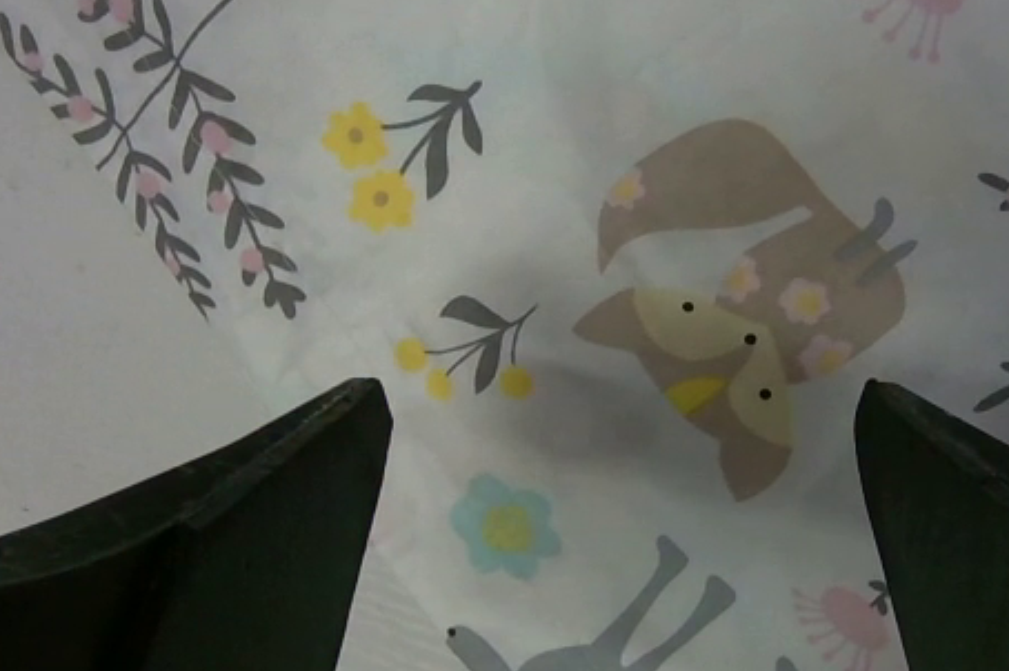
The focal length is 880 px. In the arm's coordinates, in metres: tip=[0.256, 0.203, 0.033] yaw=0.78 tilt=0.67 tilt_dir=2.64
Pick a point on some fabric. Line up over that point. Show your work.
Fabric: at (621, 101)
Where the gripper would land: (652, 348)
Gap right in the picture ≈ -0.007 m
Gap up in the picture ≈ 0.049 m
Picture right, in the arm's axes = (cos(yaw), sin(yaw)) = (cos(0.78), sin(0.78)) = (0.711, 0.703)
Picture up, in the arm's axes = (-sin(yaw), cos(yaw)) = (-0.703, 0.711)
Move = gap right × picture right + gap up × picture up = -0.007 × (0.711, 0.703) + 0.049 × (-0.703, 0.711) = (-0.039, 0.030) m
New position = tip + move = (0.256, 0.203) + (-0.039, 0.030) = (0.217, 0.233) m
Distance to move = √((-0.039)² + 0.030²) = 0.049 m
Lined up already (within 0.02 m)? 0.049 ≥ 0.02, so no
